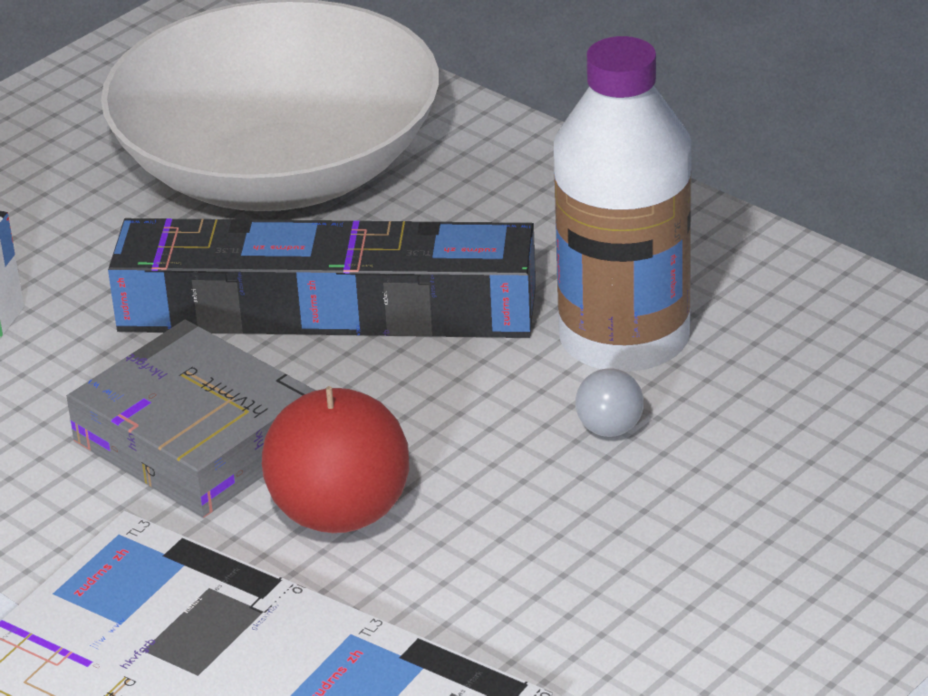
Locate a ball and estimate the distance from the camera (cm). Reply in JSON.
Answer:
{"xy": [609, 402], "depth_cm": 121.8}

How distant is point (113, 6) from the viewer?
3396 millimetres

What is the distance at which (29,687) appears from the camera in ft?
3.643

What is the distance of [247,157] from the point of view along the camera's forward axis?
1.425 m

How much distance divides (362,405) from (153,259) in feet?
0.571

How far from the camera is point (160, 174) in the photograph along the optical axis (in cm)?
135.4

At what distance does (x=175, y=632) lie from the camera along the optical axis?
3.716 feet

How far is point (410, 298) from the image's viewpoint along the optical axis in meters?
1.289

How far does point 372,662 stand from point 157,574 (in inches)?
4.25

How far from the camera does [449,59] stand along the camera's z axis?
326.3cm

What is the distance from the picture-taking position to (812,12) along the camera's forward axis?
10.870ft

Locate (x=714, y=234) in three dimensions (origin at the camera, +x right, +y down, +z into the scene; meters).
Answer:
(0.122, -0.055, 1.359)

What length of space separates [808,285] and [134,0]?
2.195 meters

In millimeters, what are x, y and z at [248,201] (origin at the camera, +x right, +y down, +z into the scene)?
(-104, -71, 1349)

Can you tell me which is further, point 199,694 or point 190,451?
point 190,451

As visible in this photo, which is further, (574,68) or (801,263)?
(574,68)

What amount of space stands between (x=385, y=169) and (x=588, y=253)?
0.206m

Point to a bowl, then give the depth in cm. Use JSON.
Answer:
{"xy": [271, 101], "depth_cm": 146.0}
